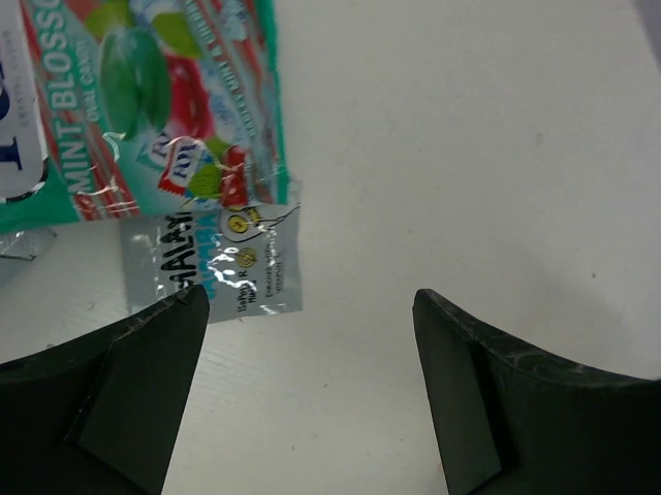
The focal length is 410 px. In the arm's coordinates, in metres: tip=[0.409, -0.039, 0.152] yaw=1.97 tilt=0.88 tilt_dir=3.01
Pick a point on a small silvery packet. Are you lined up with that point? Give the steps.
Small silvery packet: pixel (217, 263)
Going straight down, the gripper lands at: (214, 253)
Error right in the image ≈ 0.001 m
Error up in the image ≈ -0.007 m
Image right, in the arm's axes = (cos(yaw), sin(yaw)) = (cos(1.97), sin(1.97)) = (-0.389, 0.921)
Image up, in the arm's axes = (-sin(yaw), cos(yaw)) = (-0.921, -0.389)
Move = error right × image right + error up × image up = 0.001 × (-0.389, 0.921) + (-0.007) × (-0.921, -0.389) = (0.006, 0.004) m
Target = tip + move = (0.409, -0.039) + (0.006, 0.004) = (0.415, -0.035) m
Length of the move = √(0.006² + 0.004²) = 0.007 m
Lined up (within 0.02 m)? 0.007 < 0.02, so yes
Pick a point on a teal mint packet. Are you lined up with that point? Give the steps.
Teal mint packet: pixel (145, 103)
Going straight down, the gripper lands at: (214, 253)
Error right in the image ≈ -0.039 m
Error up in the image ≈ 0.079 m
Image right, in the arm's axes = (cos(yaw), sin(yaw)) = (cos(1.97), sin(1.97)) = (-0.389, 0.921)
Image up, in the arm's axes = (-sin(yaw), cos(yaw)) = (-0.921, -0.389)
Move = error right × image right + error up × image up = -0.039 × (-0.389, 0.921) + 0.079 × (-0.921, -0.389) = (-0.058, -0.067) m
Target = tip + move = (0.409, -0.039) + (-0.058, -0.067) = (0.351, -0.106) m
Length of the move = √((-0.058)² + (-0.067)²) = 0.089 m
Lined up (within 0.02 m)? 0.089 ≥ 0.02, so no
